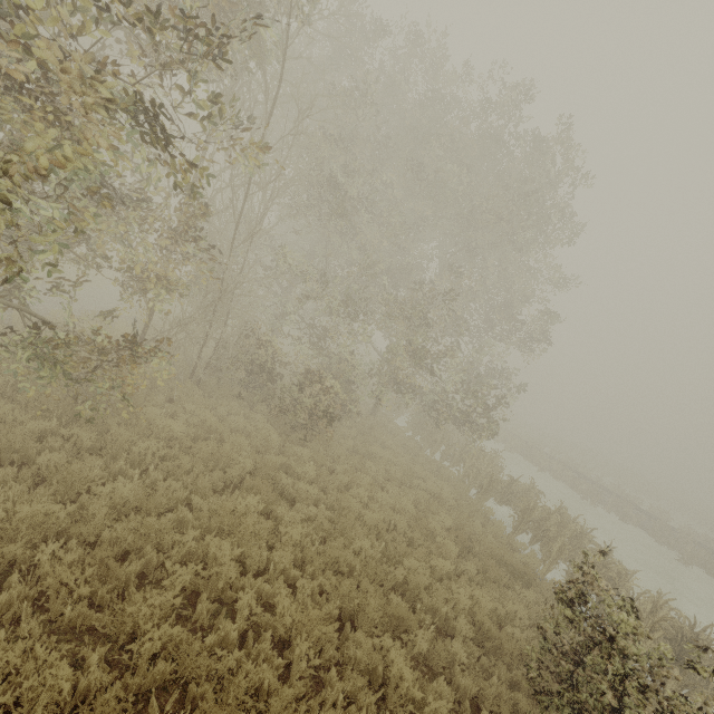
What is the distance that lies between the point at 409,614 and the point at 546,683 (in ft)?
6.96

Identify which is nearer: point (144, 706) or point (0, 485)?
point (144, 706)

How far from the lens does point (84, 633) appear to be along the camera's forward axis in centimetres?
432

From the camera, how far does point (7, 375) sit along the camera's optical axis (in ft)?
23.7

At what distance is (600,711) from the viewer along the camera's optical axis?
14.3ft

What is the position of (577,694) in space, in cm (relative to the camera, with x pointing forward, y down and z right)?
(457, 432, 282)

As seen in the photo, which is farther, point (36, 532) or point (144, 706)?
point (36, 532)

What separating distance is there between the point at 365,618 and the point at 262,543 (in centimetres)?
222

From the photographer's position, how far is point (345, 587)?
6.30 m

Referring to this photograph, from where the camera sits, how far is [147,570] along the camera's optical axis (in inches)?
212

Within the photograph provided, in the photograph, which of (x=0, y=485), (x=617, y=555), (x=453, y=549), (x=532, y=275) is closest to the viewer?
(x=0, y=485)

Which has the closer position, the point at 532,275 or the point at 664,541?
the point at 532,275

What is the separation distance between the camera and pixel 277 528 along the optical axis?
7609mm

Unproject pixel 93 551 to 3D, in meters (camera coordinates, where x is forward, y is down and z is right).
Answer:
(4.94, 2.69, -3.65)

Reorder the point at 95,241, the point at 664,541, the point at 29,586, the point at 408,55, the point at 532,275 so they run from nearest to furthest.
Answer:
the point at 29,586, the point at 95,241, the point at 408,55, the point at 532,275, the point at 664,541

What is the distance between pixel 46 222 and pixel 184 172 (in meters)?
1.51

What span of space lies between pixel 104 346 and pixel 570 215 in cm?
1522

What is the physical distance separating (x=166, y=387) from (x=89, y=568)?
658cm

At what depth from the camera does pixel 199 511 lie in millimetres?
6648

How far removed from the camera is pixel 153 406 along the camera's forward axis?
9.45m

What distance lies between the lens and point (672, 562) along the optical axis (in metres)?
22.8

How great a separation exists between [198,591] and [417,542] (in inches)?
221
